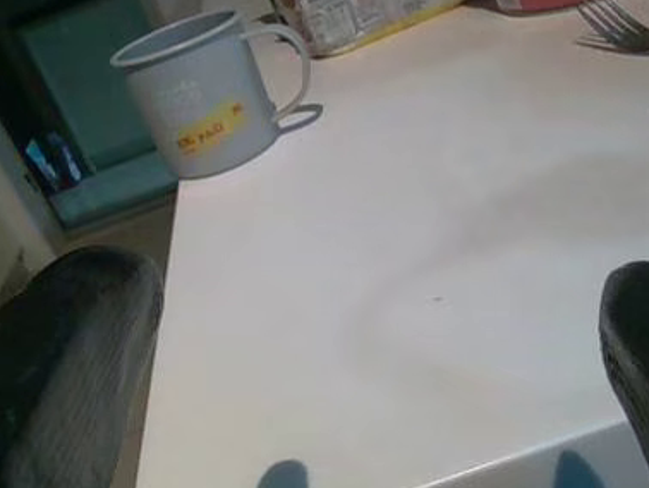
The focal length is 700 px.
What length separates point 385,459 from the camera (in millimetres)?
186

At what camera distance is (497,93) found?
1.221ft

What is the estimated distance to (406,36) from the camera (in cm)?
52.2

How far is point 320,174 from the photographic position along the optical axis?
14.29 inches

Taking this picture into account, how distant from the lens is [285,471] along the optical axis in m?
0.194

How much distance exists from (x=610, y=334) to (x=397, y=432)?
104mm

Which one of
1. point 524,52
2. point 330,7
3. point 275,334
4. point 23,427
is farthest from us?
point 330,7

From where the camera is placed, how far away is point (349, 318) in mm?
245

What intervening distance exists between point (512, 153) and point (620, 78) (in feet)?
0.252

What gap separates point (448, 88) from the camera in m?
0.405

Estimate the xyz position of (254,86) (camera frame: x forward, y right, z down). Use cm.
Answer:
(40.5, -4.0, -9.1)

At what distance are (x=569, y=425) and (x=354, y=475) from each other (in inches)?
2.20

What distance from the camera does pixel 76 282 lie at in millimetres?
81

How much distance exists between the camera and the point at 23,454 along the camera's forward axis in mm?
62

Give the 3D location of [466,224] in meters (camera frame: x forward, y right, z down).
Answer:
(0.272, 0.055, -0.008)

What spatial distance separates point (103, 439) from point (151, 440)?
151mm

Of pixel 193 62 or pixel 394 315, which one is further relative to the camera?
pixel 193 62

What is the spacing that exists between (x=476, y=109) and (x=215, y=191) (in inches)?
5.82

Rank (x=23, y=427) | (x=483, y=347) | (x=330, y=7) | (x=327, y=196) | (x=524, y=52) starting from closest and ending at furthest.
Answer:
(x=23, y=427) < (x=483, y=347) < (x=327, y=196) < (x=524, y=52) < (x=330, y=7)

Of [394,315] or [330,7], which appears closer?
[394,315]

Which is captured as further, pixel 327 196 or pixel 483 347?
pixel 327 196

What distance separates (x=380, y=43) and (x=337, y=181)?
8.63 inches

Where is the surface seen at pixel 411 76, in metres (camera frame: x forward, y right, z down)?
(0.444, 0.056, -0.107)
